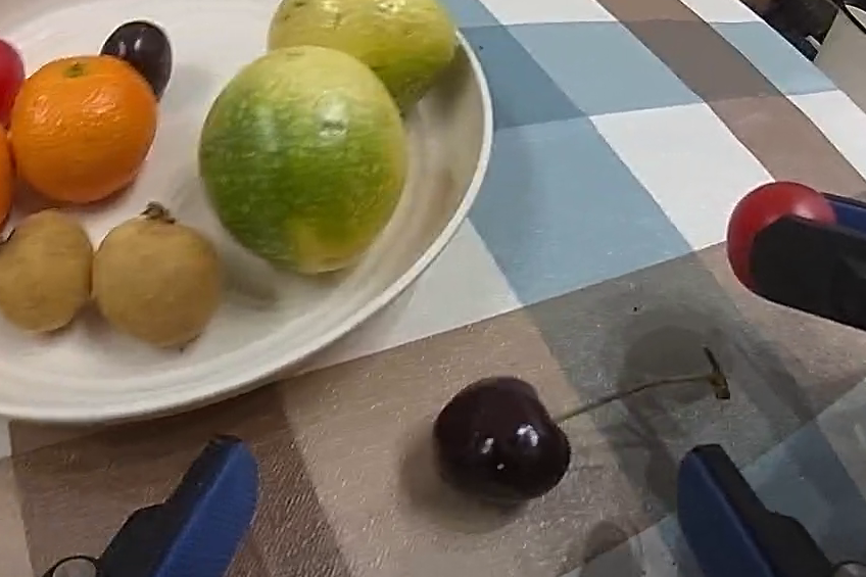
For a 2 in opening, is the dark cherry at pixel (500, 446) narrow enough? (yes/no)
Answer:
Yes.
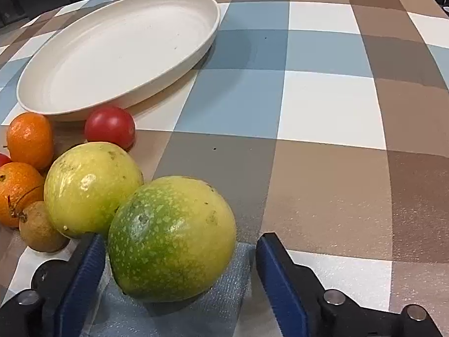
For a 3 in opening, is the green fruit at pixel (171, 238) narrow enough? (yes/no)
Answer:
Yes.
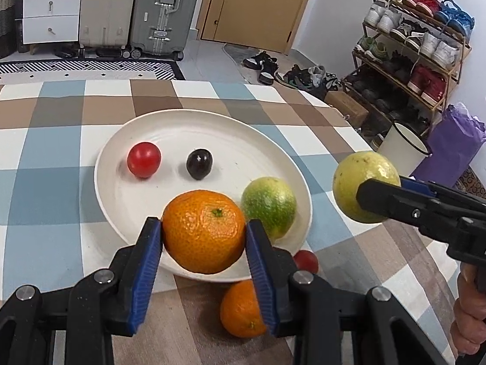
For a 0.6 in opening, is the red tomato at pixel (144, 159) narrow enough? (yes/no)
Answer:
No.
